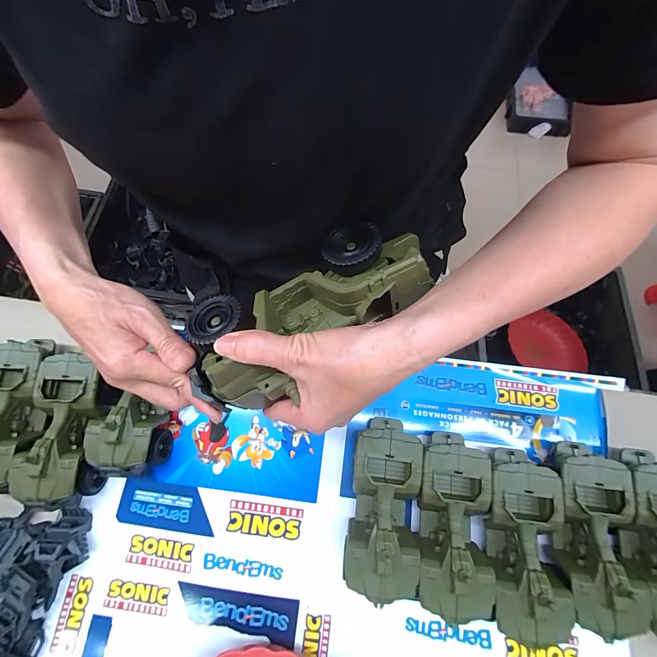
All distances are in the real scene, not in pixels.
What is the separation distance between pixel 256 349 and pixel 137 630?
1.436ft

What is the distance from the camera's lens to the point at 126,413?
15.65 inches

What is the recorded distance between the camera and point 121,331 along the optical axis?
22.8 cm

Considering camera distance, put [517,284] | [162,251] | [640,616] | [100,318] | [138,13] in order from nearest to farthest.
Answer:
[138,13] → [517,284] → [100,318] → [640,616] → [162,251]

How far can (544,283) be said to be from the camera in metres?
0.199

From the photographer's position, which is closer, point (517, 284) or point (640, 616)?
point (517, 284)

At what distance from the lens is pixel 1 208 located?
25.3cm

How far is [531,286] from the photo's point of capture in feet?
0.653

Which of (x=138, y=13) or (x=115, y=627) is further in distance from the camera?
(x=115, y=627)

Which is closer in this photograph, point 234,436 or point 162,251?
point 234,436

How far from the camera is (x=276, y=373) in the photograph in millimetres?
231

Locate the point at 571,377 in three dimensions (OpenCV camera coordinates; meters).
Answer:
(0.351, 0.071, 0.475)

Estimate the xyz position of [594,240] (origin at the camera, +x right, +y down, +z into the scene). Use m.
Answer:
(0.159, -0.053, 0.196)

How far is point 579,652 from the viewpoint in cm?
37.7

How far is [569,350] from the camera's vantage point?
3.254 ft

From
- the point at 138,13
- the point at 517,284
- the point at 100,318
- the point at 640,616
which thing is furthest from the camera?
the point at 640,616

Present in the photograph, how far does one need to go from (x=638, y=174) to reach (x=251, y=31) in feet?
0.758

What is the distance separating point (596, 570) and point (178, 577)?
1.562 ft

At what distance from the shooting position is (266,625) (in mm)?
388

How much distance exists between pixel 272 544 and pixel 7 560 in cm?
30.4

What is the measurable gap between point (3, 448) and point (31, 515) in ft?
0.361

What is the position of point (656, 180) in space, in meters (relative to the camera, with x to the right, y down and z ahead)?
(0.197, -0.089, 0.197)

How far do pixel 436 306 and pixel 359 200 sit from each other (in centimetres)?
8.1
